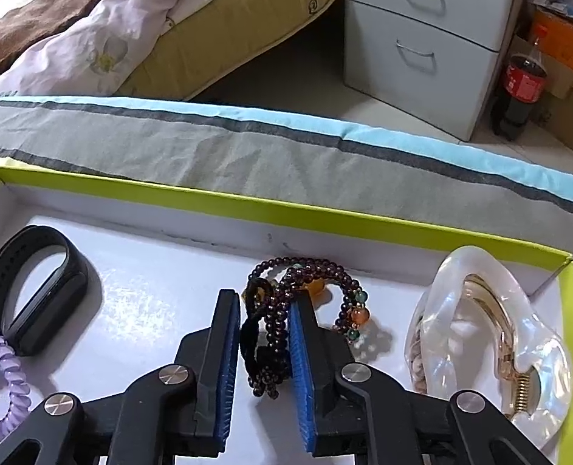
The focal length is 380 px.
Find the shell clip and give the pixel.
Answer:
(494, 347)

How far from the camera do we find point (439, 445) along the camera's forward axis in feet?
0.216

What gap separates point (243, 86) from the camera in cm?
94.6

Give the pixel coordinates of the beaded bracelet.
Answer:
(294, 286)

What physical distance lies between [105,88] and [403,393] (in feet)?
1.728

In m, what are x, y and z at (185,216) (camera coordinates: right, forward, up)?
(-0.041, 0.146, 0.006)

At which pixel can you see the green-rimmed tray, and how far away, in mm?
(276,214), 134 mm

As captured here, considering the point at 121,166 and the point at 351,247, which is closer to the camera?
the point at 351,247

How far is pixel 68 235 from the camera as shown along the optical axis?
16.4cm

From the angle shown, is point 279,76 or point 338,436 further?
point 279,76

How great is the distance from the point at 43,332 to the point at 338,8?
949 millimetres

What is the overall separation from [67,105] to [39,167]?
60 mm

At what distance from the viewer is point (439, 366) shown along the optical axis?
0.308 feet

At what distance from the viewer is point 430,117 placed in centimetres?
86.6

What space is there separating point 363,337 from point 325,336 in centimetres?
4.2

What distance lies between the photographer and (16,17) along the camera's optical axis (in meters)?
0.503

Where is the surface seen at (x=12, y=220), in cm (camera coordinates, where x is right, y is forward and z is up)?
(-15.4, 17.0, 0.4)

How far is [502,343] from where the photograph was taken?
10.4cm

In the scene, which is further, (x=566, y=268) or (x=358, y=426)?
(x=566, y=268)

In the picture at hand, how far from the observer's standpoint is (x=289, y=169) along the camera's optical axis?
179 mm
